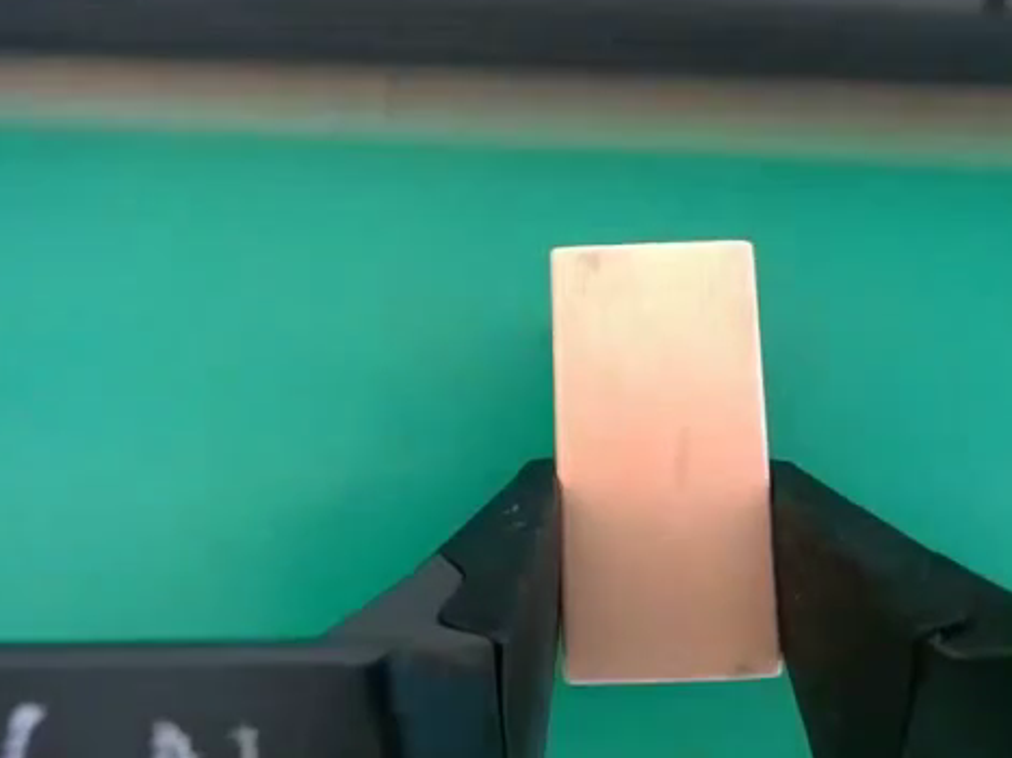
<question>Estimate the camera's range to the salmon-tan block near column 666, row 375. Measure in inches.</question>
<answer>3.8 inches</answer>
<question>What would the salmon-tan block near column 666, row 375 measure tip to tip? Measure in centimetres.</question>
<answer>5.9 centimetres</answer>
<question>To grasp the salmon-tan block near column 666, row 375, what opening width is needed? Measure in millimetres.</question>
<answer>28 millimetres</answer>
